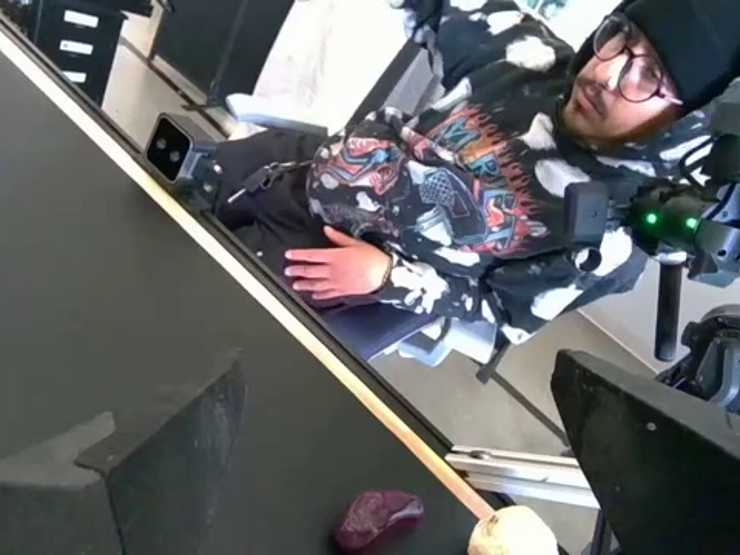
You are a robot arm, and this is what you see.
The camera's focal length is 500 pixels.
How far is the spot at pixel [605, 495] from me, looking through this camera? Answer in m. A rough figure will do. around 0.09 meters
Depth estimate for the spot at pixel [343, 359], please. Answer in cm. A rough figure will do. around 36 centimeters
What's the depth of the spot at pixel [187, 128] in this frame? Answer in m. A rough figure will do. around 0.40 meters
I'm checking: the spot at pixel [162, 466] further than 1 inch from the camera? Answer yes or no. yes
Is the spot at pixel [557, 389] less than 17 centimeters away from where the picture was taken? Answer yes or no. yes
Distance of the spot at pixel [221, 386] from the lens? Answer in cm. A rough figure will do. around 9 centimeters
